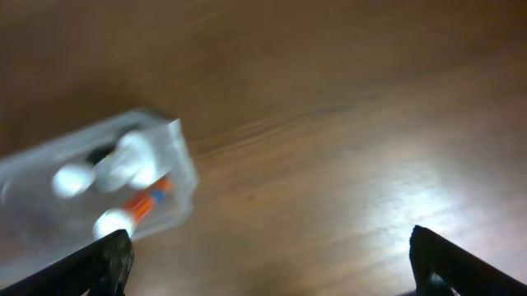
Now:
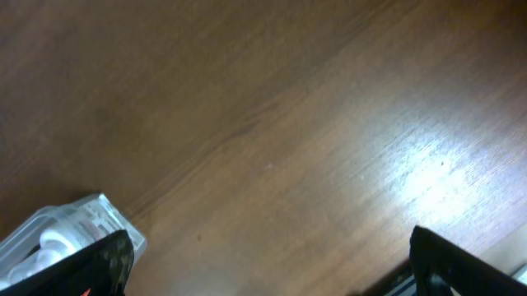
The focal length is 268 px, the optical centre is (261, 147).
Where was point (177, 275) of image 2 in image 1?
[213, 227]
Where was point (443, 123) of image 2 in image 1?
[521, 171]
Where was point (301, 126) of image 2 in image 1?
[393, 125]
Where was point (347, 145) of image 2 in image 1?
[426, 158]
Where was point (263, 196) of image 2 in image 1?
[329, 178]
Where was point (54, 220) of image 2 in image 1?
[139, 127]
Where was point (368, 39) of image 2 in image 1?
[488, 66]
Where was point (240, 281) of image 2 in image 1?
[272, 253]
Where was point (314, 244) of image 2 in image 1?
[356, 241]
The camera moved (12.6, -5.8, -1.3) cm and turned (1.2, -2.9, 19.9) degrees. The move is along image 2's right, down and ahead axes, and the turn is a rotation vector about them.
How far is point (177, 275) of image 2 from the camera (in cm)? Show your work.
Same point in image 1: (213, 227)
Lens distortion: small
Corrected for the turn = (213, 227) rotated by (-1.2, 2.9, -19.9) degrees = (257, 242)
Parallax in x = 257 − 177 = 80 px
Pixels from centre = 257 − 261 = -4 px
Depth = (focal length × move right − pixels from centre × move ahead) ÷ parallax = (268 × 12.6 − (-4) × (-1.3)) ÷ 80 = (3376.8 − 5.2) ÷ 80 = 3371.6 ÷ 80 = 42.1 cm
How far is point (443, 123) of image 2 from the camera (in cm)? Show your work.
Same point in image 1: (521, 171)
Lens distortion: small
Corrected for the turn = (521, 171) rotated by (-1.2, 2.9, -19.9) degrees = (541, 81)
Parallax in x = 541 − 443 = 98 px
Pixels from centre = 541 − 261 = 280 px
Depth = (focal length × move right − pixels from centre × move ahead) ÷ parallax = (268 × 12.6 − 280 × (-1.3)) ÷ 98 = (3376.8 − (-364)) ÷ 98 = 3740.8 ÷ 98 = 38.2 cm
